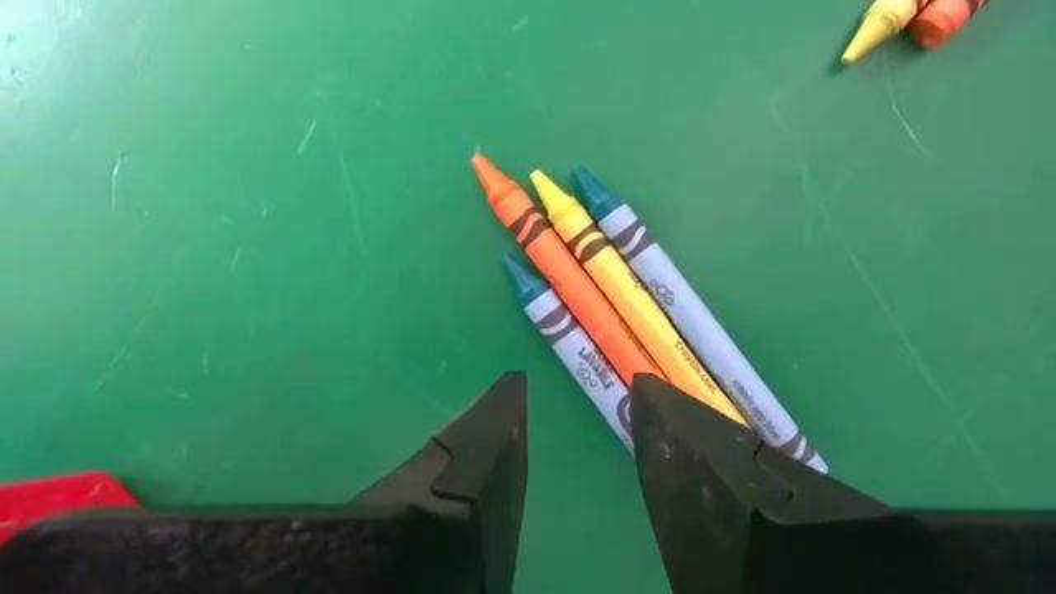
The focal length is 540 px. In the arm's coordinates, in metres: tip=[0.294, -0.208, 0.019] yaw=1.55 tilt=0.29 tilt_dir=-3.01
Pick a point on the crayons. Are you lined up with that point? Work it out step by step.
Crayons: at (636, 314)
Going straight down, the gripper lands at: (579, 379)
Error right in the image ≈ 0.013 m
Error up in the image ≈ 0.015 m
Image right, in the arm's axes = (cos(yaw), sin(yaw)) = (cos(1.55), sin(1.55)) = (0.021, 1.000)
Image up, in the arm's axes = (-sin(yaw), cos(yaw)) = (-1.000, 0.021)
Move = error right × image right + error up × image up = 0.013 × (0.021, 1.000) + 0.015 × (-1.000, 0.021) = (-0.015, 0.013) m
Goal = tip + move = (0.294, -0.208) + (-0.015, 0.013) = (0.279, -0.195) m
Distance to move = √((-0.015)² + 0.013²) = 0.01985 m
Lined up (within 0.02 m)? 0.01985 < 0.02, so yes
